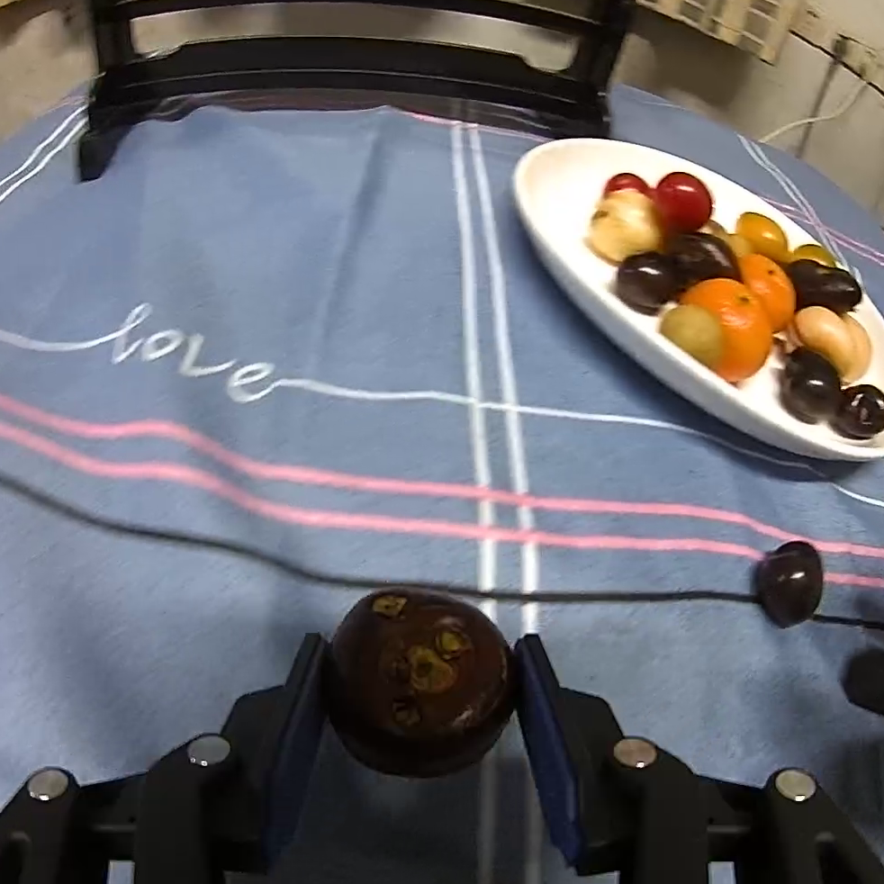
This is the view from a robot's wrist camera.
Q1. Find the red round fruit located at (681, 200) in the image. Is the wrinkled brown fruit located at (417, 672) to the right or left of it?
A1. left

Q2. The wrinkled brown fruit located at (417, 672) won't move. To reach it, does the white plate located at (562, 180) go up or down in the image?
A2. down

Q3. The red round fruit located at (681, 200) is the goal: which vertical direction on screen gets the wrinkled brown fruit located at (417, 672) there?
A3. up

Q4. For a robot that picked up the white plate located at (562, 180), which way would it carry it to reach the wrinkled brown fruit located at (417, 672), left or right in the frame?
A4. left

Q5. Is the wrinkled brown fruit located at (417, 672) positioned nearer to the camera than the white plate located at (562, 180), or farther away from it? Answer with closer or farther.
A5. closer

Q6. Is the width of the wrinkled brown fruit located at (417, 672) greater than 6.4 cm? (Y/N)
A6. N.

